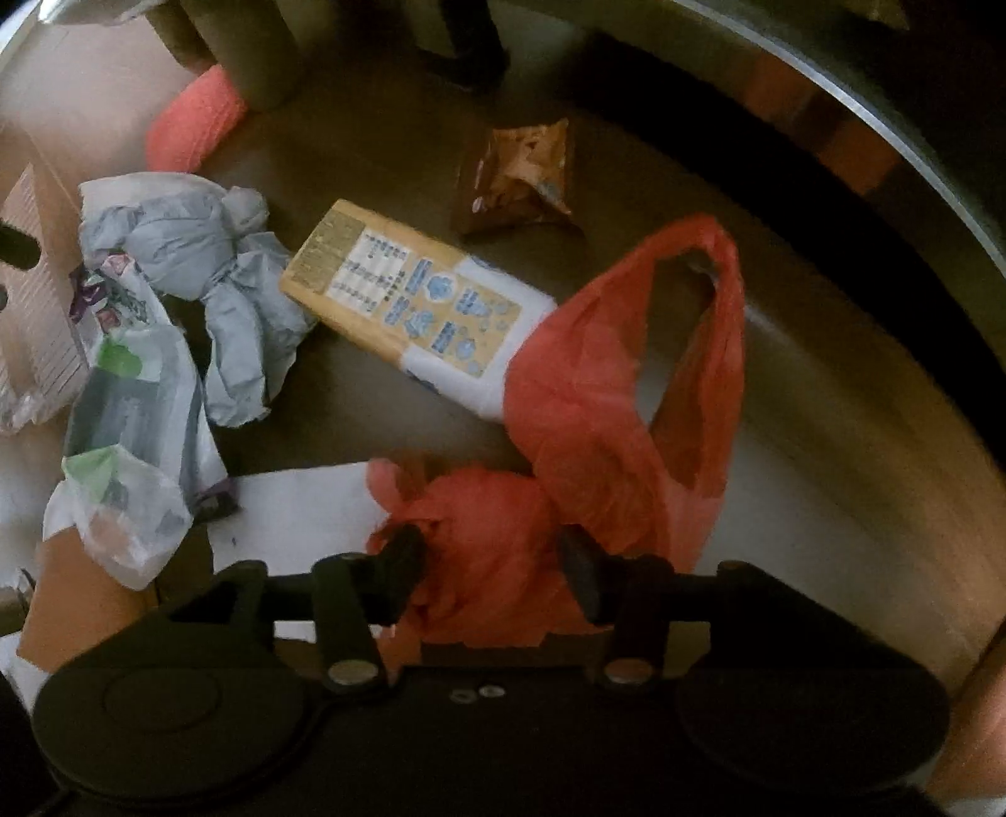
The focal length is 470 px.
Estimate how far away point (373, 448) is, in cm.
21.1
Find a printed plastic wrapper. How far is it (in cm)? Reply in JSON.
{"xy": [445, 316], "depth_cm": 16.7}
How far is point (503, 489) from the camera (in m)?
0.14
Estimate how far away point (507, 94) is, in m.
0.20
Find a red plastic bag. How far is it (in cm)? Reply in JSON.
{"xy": [605, 449], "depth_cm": 13.4}
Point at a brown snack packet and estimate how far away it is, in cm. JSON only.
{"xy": [515, 174], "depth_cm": 19.0}
